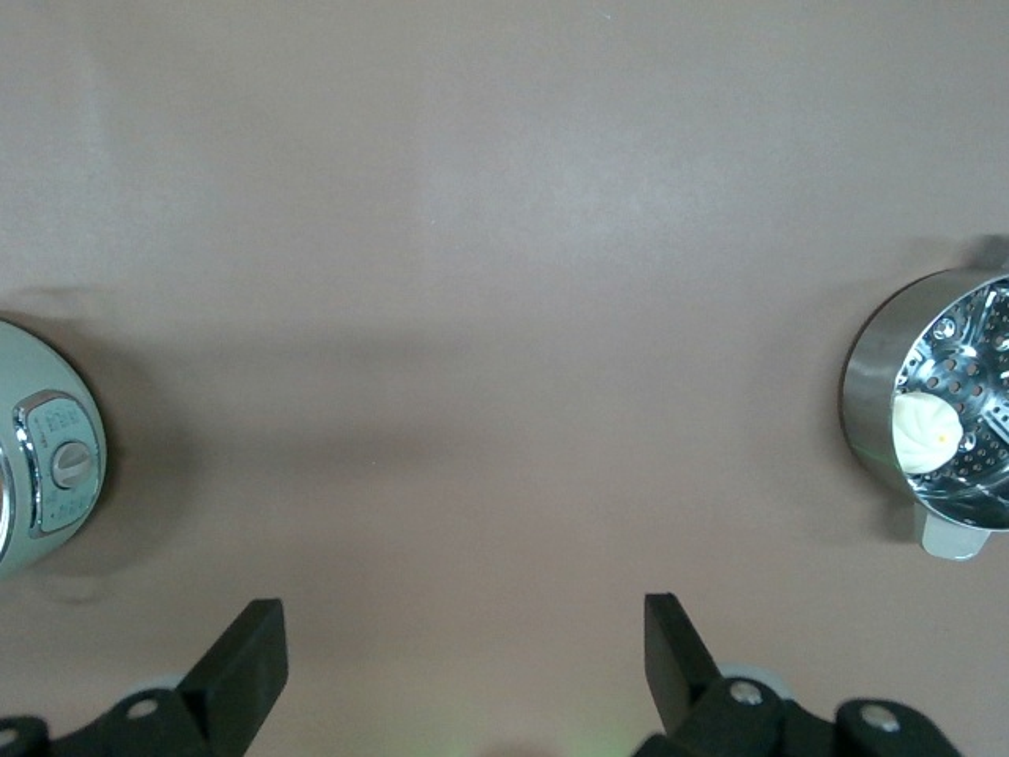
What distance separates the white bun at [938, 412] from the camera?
57.4 cm.

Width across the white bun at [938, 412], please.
7.0 cm.

